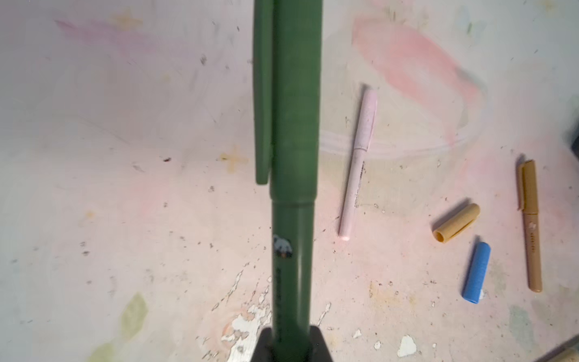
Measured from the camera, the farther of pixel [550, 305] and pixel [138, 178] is pixel [550, 305].
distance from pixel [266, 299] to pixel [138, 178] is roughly 14 centimetres
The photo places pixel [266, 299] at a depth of 23 centimetres.
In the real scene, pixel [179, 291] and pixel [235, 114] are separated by 14 centimetres, point to point.
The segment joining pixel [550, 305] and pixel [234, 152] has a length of 39 centimetres.
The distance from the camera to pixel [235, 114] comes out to 24 centimetres.
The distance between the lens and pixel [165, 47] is 23 centimetres.
